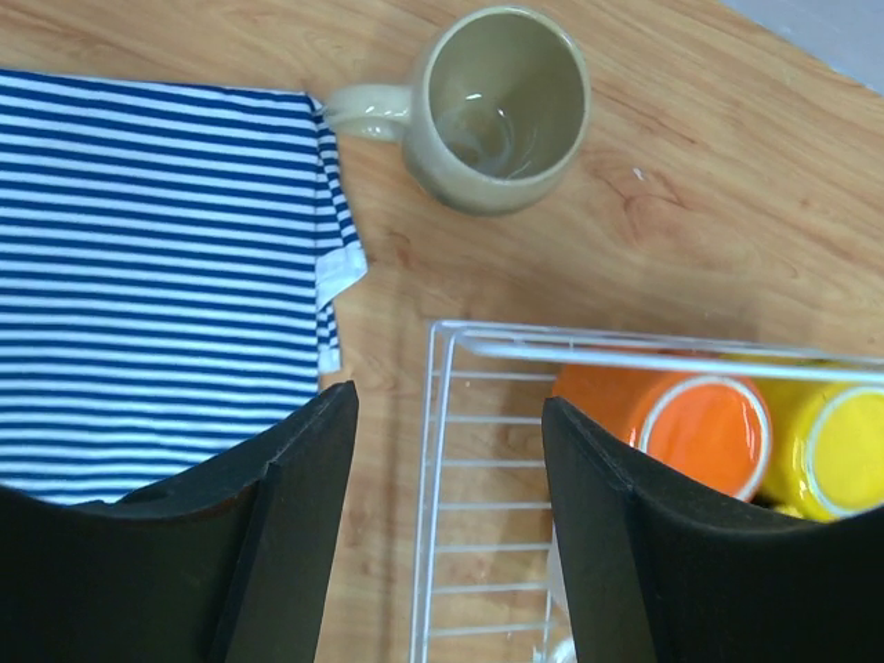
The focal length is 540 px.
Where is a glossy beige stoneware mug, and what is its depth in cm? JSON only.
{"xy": [489, 118], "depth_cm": 34.2}
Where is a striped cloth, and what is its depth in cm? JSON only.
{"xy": [180, 241], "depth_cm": 30.7}
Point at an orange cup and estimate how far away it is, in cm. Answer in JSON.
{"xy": [705, 424], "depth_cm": 24.6}
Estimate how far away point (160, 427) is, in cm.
31.4
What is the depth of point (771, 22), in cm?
37.0
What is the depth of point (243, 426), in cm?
32.3
